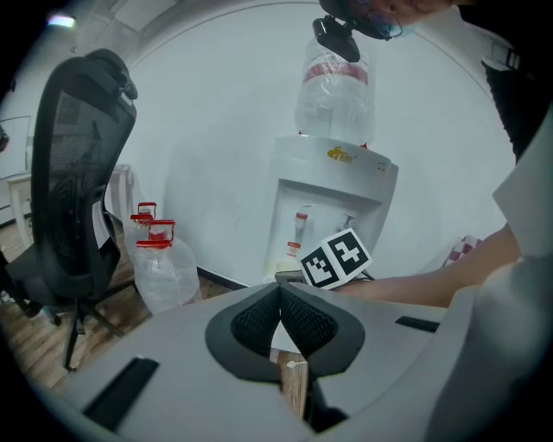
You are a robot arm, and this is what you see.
[request] In this picture, how far from the camera is pixel (184, 175)?
A. 4.656 metres
B. 2.349 metres
C. 1.185 metres
D. 0.598 metres
[reply] D
[request] Depth estimate for pixel (228, 225), please.
A. 0.139 metres
B. 0.624 metres
C. 1.321 metres
D. 0.295 metres
[reply] B
[request] How much deeper does pixel (268, 230) sit in the image than pixel (320, 155)?
A. 0.081 metres
B. 0.122 metres
C. 0.054 metres
D. 0.036 metres
[reply] A
[request] Which one is less deep in the scene, pixel (216, 139) or pixel (211, 257)?
A. pixel (211, 257)
B. pixel (216, 139)
[reply] B
[request] Compute the depth of pixel (238, 274) in camera coordinates.
A. 1.130 metres
B. 0.702 metres
C. 0.436 metres
D. 0.271 metres
[reply] B
